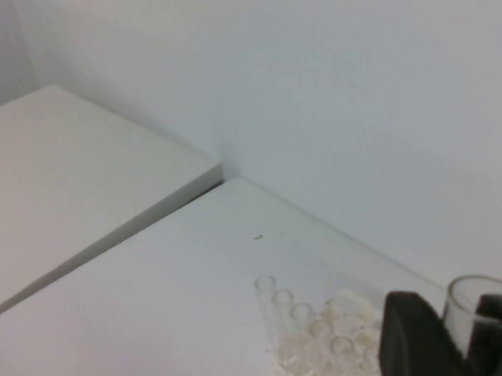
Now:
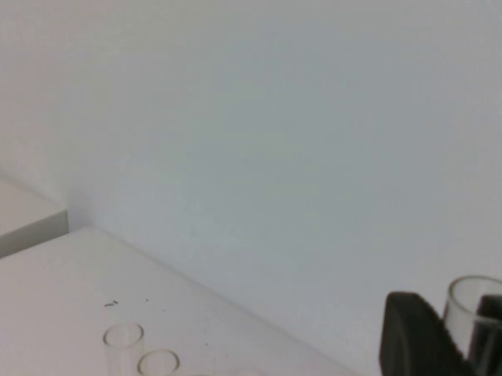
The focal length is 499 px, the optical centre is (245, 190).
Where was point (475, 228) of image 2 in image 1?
out of view
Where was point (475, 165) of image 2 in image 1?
out of view
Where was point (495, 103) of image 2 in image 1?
out of view
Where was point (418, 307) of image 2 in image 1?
on the gripper
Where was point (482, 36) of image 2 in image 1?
out of view
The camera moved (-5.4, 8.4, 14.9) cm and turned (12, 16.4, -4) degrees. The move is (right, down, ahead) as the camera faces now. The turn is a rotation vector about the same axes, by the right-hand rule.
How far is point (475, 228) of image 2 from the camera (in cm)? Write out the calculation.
Same point in image 1: out of view, so can't triangulate
Depth by eye: about 31.6 cm
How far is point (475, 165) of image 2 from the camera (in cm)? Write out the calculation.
Same point in image 1: out of view, so can't triangulate
Depth by eye: about 30.4 cm
